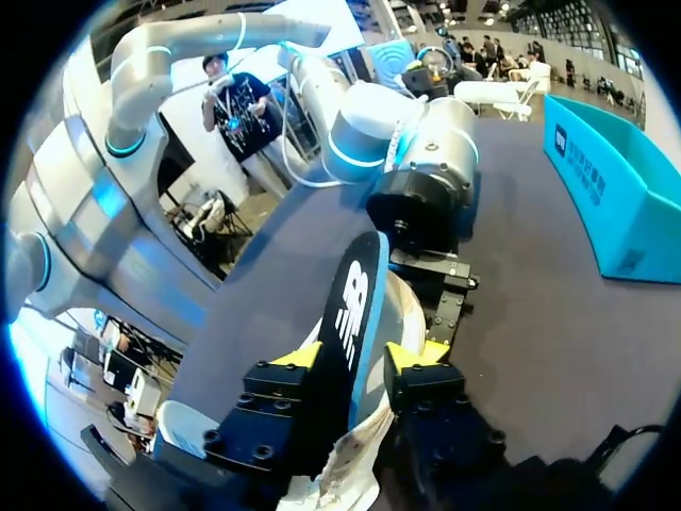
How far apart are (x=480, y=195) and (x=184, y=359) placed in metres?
0.61

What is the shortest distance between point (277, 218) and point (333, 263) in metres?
0.23

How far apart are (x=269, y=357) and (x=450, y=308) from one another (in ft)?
0.75

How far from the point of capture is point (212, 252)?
6.307 ft

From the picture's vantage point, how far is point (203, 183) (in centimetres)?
227.6

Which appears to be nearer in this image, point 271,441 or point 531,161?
point 271,441

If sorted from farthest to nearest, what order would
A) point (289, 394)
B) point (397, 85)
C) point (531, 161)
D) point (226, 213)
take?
1. point (397, 85)
2. point (226, 213)
3. point (531, 161)
4. point (289, 394)

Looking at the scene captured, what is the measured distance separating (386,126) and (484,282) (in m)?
0.22

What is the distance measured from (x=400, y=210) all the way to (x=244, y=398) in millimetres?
156

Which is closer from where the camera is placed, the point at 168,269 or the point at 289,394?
the point at 289,394

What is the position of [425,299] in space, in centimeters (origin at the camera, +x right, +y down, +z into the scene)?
(7.7, 4.2, 23.7)

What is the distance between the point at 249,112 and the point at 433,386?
1.71m

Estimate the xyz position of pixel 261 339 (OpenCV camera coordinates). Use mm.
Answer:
(-134, 110, 286)

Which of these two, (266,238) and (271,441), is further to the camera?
(266,238)

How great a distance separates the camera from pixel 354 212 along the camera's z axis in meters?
0.39

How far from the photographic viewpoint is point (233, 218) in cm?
210.7

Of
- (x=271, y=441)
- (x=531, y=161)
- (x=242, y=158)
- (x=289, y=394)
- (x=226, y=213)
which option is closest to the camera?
(x=271, y=441)

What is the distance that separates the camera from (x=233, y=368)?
0.874ft

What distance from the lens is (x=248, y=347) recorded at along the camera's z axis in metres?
0.28

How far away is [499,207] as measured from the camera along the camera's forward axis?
0.935 feet

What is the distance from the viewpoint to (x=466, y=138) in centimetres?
22.5

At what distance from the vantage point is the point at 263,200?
2565mm

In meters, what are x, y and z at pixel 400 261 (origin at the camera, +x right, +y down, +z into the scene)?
(0.041, 0.000, 0.202)
